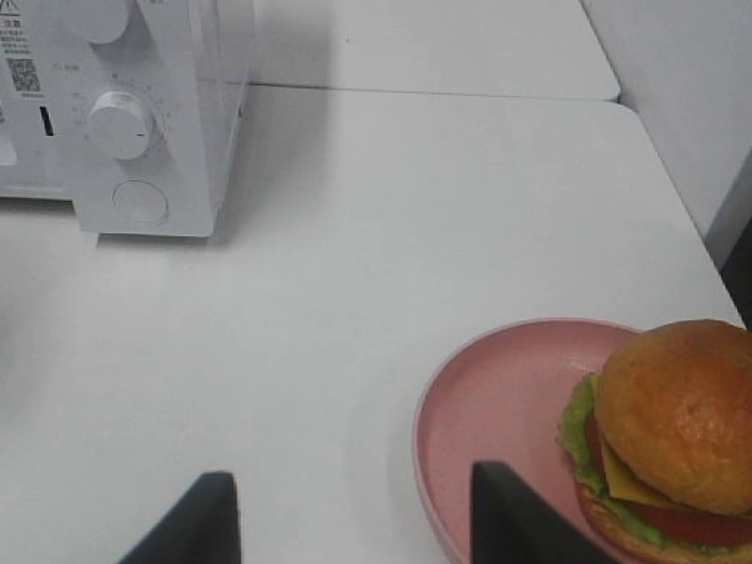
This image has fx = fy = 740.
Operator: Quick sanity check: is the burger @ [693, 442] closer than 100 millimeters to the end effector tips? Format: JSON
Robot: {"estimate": false}
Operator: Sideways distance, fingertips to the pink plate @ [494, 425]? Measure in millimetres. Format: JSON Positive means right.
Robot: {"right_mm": 90}
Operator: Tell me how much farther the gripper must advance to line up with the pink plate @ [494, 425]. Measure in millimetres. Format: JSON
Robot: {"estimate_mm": 272}
